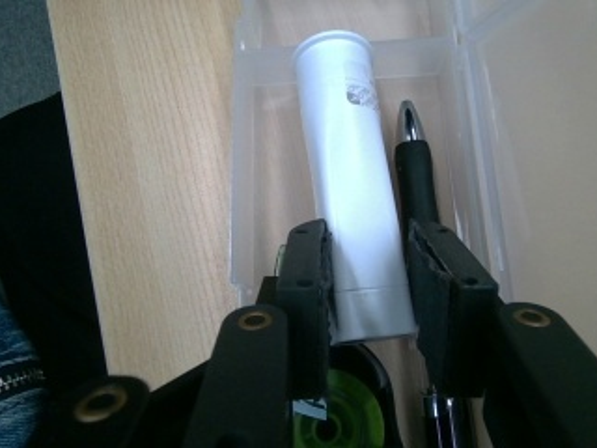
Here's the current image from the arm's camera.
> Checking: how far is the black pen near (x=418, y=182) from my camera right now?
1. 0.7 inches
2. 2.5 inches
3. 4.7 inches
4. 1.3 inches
3
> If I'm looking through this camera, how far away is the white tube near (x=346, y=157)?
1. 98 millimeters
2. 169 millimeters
1
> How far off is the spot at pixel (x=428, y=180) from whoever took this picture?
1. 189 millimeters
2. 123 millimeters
2
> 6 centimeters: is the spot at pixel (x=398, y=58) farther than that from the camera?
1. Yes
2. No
1
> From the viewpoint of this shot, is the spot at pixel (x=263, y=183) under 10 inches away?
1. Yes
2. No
1
